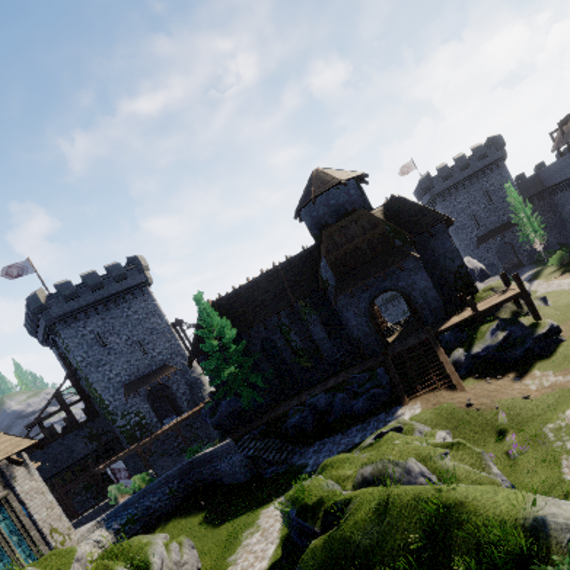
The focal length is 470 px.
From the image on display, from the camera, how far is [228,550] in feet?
57.2

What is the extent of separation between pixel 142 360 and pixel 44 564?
34078 mm

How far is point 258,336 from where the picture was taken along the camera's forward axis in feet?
117

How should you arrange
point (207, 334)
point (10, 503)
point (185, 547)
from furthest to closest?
point (207, 334), point (10, 503), point (185, 547)

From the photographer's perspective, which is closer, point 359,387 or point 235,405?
point 359,387

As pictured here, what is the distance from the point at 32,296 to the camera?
152 feet

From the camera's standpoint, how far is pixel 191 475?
2739cm

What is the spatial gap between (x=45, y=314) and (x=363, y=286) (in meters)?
31.9

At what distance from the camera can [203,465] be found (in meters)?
27.5

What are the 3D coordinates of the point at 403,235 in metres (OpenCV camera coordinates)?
(7.78, -3.10, 30.27)

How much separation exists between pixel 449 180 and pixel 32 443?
186ft

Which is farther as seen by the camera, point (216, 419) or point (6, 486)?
point (216, 419)

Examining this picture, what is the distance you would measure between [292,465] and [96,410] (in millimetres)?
31723

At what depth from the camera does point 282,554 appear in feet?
47.3

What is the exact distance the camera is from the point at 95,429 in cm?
4722

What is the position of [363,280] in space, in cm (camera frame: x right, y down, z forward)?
(522, -16, 3023)

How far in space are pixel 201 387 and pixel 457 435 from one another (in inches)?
1406

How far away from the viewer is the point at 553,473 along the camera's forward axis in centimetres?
1499

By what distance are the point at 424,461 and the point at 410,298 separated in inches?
622

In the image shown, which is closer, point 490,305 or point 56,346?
point 490,305

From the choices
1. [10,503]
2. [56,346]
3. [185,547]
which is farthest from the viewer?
[56,346]

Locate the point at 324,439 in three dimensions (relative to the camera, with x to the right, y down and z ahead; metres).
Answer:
(2.33, 9.05, 26.17)

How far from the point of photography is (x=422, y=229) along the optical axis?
32.5 metres
